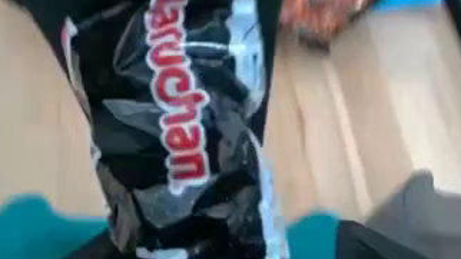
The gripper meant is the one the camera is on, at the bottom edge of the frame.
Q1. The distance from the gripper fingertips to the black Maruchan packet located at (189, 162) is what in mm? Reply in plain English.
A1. approx 33 mm

